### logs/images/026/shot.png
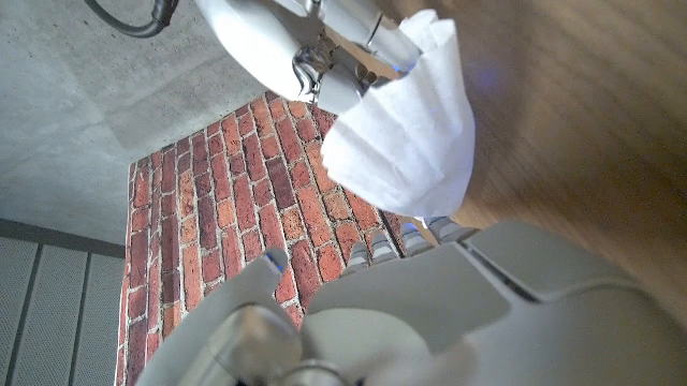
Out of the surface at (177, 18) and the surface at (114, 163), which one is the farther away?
The surface at (114, 163)

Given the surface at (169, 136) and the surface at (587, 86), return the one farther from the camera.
The surface at (169, 136)

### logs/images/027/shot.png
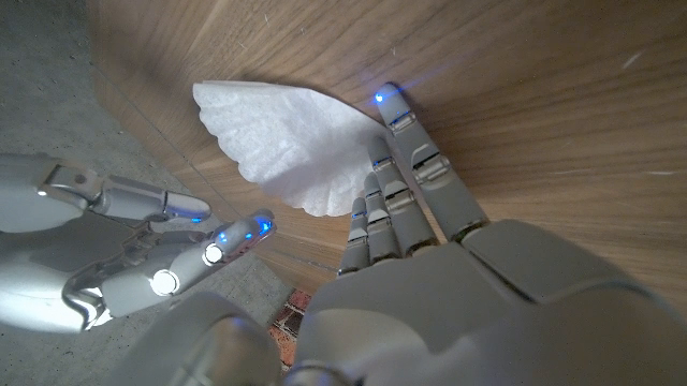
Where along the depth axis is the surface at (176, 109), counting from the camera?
289 millimeters

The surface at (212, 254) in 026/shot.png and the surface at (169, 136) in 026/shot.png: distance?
598 millimeters

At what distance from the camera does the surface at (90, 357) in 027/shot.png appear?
559 millimeters

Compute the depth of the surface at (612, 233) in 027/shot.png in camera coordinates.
124 millimeters

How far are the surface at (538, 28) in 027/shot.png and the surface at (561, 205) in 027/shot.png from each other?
86 millimeters

